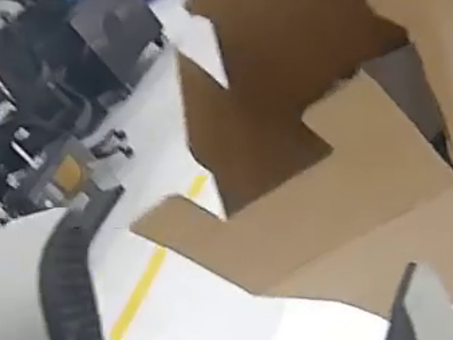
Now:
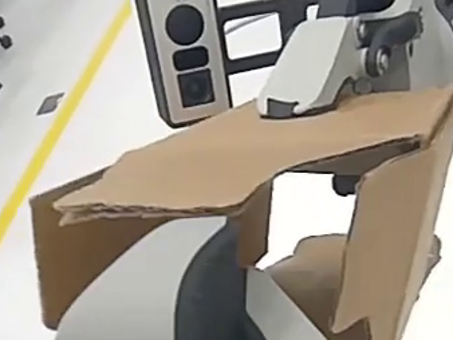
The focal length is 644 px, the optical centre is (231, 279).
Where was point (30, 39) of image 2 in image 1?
[148, 148]
